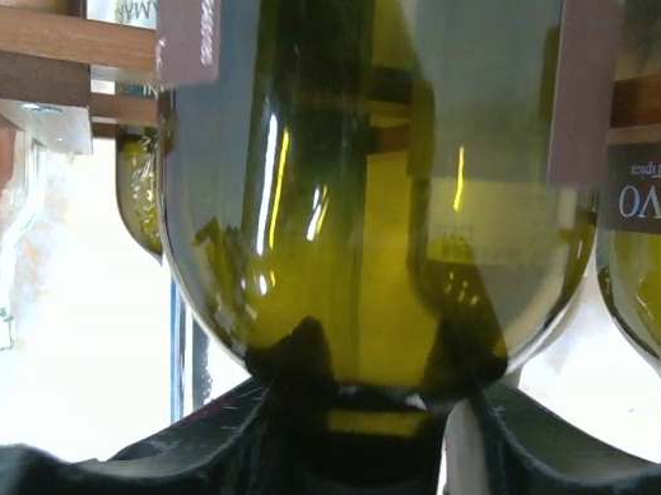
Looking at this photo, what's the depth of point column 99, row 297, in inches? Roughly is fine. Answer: 17
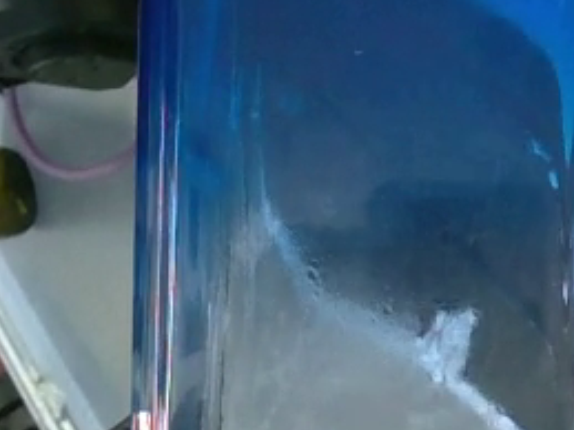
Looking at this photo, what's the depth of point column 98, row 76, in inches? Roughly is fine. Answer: 18
